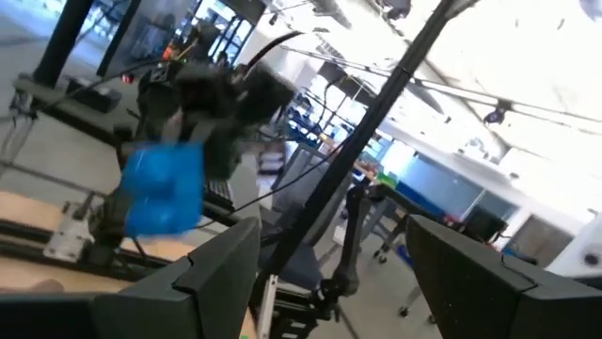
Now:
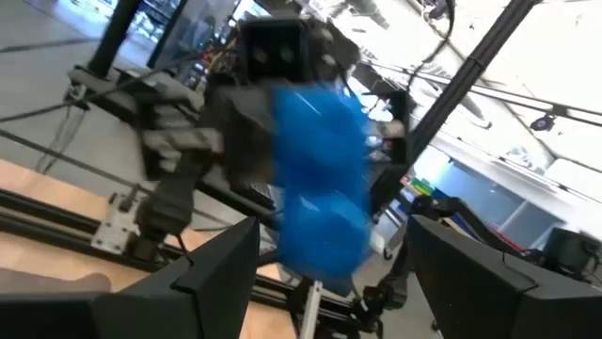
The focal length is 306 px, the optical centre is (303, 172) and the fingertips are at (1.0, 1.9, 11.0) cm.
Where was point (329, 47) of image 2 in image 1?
[244, 85]
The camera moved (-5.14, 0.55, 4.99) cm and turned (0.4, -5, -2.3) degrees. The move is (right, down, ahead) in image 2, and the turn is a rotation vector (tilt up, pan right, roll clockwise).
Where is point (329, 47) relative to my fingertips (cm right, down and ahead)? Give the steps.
Same point in image 1: (244, 85)
Lens distortion: small
Without the rotation = (244, 85) rotated by (-0.4, 5, 2.3) degrees = (275, 87)
Parallax in x = 275 - 329 = -54 px
Pixels from centre = 275 - 303 = -28 px
Depth = (focal length · move right - pixels from centre · move ahead) / parallax = (306 · (-5.14) - (-28) · 4.99) / (-54) = (-1572.84 - (-139.72)) / (-54) = -1433.12 / (-54) = 26.5 cm
Right of the camera = (x - centre x) · depth / focal length = (329 - 303) · 26.5 / 306 = 2.3 cm
Down from the camera = (y - centre y) · depth / focal length = (47 - 172) · 26.5 / 306 = -10.8 cm
From the fingertips = (right, down, depth) - fingertips = (2.3, -10.8, 26.5) - (1.0, 1.9, 11.0) = (1.3, -12.7, 15.5) cm
If I closed now, would that point be between the fingertips? no
